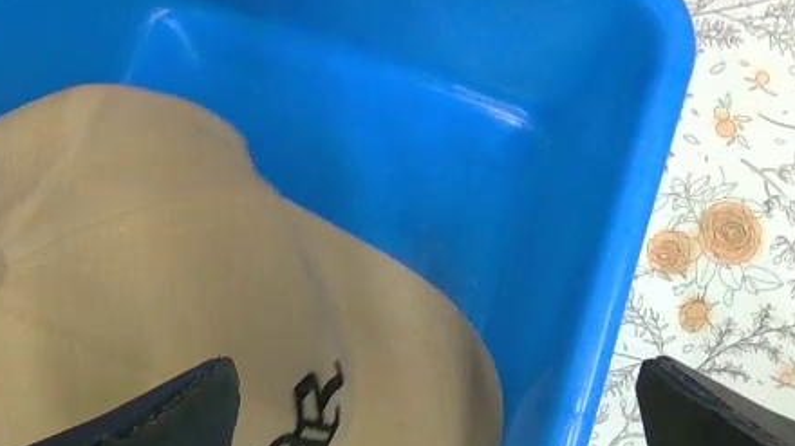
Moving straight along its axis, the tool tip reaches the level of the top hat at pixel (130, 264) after 5.5 centimetres.
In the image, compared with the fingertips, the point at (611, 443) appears lower.
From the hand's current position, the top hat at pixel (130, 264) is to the left.
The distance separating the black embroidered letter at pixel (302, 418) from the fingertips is 11.4 centimetres.
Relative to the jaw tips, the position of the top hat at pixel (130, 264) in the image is higher.
